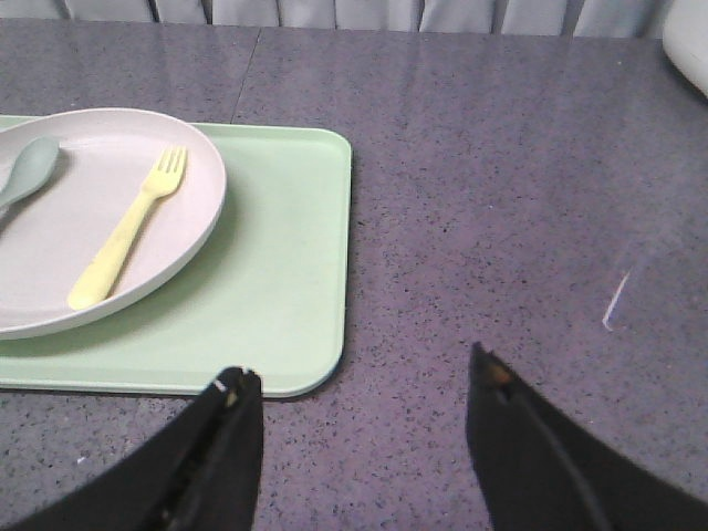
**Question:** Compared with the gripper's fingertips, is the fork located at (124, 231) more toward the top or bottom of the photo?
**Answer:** top

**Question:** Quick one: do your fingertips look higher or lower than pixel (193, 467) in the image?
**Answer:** higher

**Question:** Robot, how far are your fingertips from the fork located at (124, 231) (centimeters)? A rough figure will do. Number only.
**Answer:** 32

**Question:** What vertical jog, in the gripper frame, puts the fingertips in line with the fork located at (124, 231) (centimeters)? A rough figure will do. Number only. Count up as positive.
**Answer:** -5

